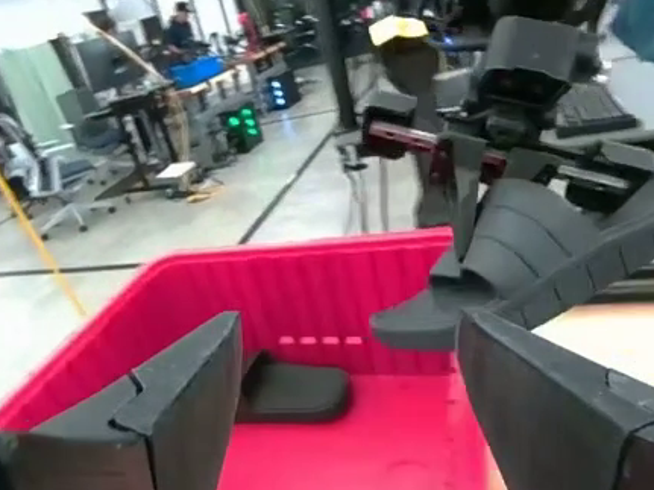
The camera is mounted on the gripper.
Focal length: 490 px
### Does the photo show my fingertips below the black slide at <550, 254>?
Yes.

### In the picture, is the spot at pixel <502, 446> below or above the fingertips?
The spot at pixel <502, 446> appears below the fingertips in the picture.

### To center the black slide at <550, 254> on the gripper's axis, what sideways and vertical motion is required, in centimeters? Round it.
Move 13 centimeters right and 5 centimeters down.

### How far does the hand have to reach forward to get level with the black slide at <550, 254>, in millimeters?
Something like 162 millimeters.

